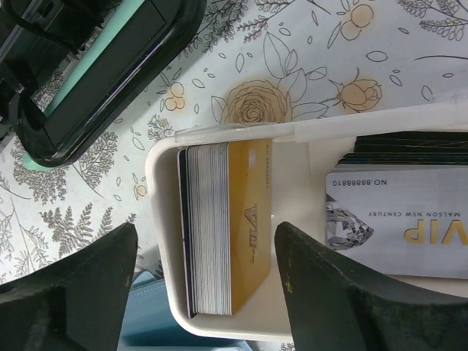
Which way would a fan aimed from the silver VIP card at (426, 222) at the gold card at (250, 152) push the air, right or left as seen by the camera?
left
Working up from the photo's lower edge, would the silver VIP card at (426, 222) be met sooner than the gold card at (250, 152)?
yes
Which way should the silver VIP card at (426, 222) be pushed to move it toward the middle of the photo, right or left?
left
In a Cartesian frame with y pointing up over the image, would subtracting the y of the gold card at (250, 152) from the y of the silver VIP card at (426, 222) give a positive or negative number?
negative
